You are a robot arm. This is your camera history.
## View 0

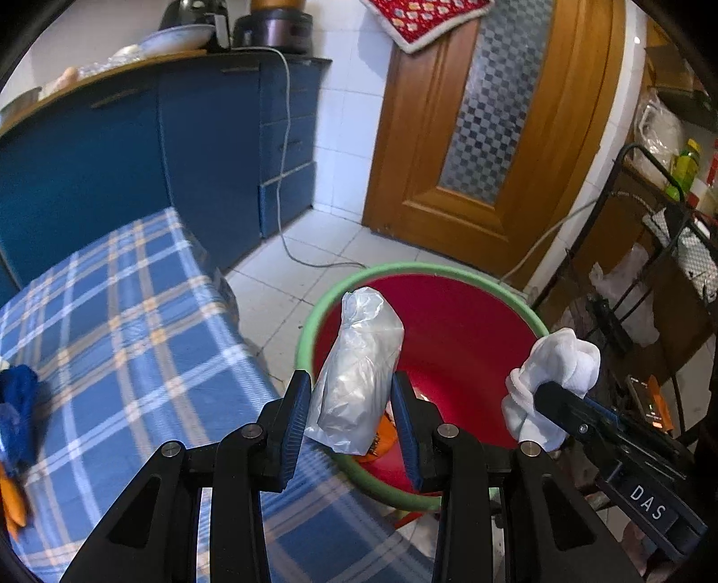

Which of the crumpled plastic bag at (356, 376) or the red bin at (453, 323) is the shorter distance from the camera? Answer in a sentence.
From the camera's viewpoint, the closer of the crumpled plastic bag at (356, 376) and the red bin at (453, 323) is the crumpled plastic bag.
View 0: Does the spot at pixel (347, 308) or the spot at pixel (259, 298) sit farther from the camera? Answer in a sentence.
Seen from the camera, of the spot at pixel (347, 308) and the spot at pixel (259, 298) the further one is the spot at pixel (259, 298).
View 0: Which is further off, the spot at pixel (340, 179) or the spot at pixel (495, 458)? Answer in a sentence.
Of the spot at pixel (340, 179) and the spot at pixel (495, 458), the camera is farther from the spot at pixel (340, 179).
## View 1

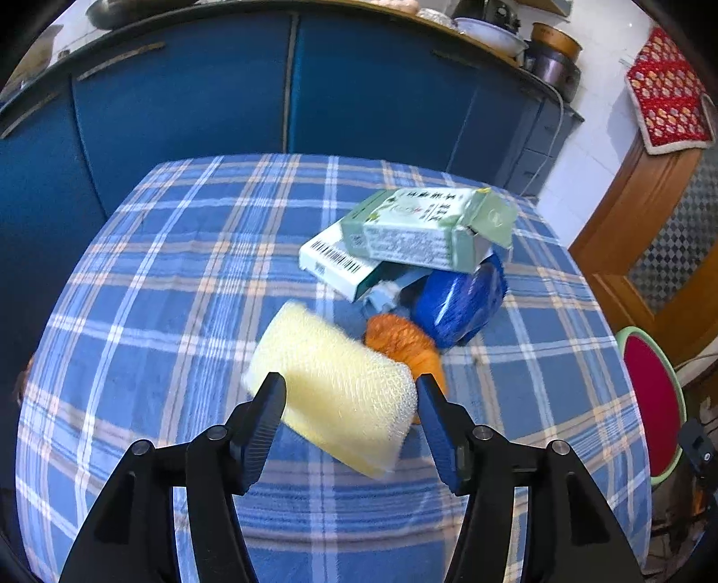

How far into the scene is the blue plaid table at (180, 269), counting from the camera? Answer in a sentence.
The photo places the blue plaid table at (180, 269) at a depth of 183 mm.
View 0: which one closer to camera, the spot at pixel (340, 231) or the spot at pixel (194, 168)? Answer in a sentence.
Of the spot at pixel (340, 231) and the spot at pixel (194, 168), the shallower in depth is the spot at pixel (194, 168).
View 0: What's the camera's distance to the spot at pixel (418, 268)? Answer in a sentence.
The distance between the lens and the spot at pixel (418, 268) is 295 mm.
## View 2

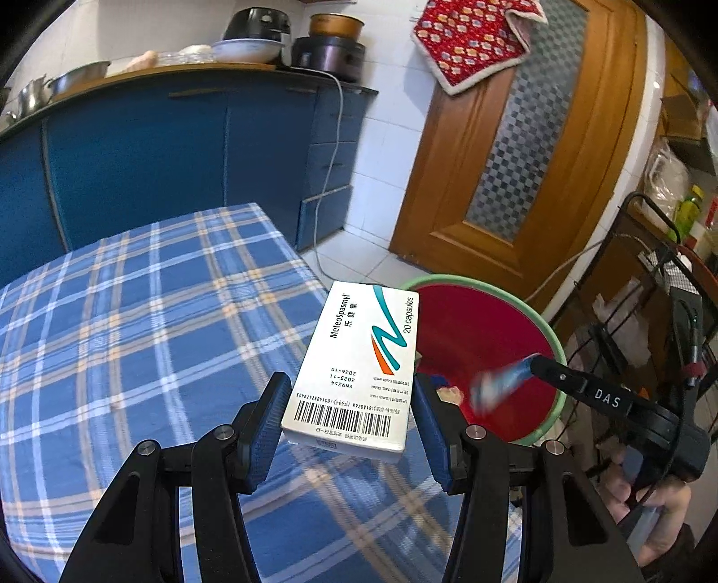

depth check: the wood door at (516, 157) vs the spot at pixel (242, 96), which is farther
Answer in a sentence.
Of the pair the wood door at (516, 157) and the spot at pixel (242, 96), the one farther out is the wood door at (516, 157).
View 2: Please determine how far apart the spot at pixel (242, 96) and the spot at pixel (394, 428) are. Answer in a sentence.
The distance of the spot at pixel (242, 96) from the spot at pixel (394, 428) is about 804 mm.
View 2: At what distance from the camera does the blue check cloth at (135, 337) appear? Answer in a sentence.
Seen from the camera, the blue check cloth at (135, 337) lies at a depth of 182 mm.
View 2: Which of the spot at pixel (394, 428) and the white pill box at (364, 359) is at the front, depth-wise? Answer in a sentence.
For the spot at pixel (394, 428) versus the white pill box at (364, 359), closer to the camera is the spot at pixel (394, 428).
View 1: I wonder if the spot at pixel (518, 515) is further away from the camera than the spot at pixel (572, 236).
no
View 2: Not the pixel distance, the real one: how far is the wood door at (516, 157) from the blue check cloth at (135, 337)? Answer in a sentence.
A string stretched from the wood door at (516, 157) to the blue check cloth at (135, 337) would measure 1256 mm.
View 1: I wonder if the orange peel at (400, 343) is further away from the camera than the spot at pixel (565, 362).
no
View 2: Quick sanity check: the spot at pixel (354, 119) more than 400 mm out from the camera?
yes
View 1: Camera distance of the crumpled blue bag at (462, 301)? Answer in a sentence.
The distance from the camera to the crumpled blue bag at (462, 301) comes out to 151 mm.
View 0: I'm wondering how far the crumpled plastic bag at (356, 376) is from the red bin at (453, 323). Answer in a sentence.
The distance of the red bin at (453, 323) from the crumpled plastic bag at (356, 376) is about 266 mm.
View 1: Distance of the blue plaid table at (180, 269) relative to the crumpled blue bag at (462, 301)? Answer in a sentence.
The distance separating the crumpled blue bag at (462, 301) and the blue plaid table at (180, 269) is roughly 200 mm.
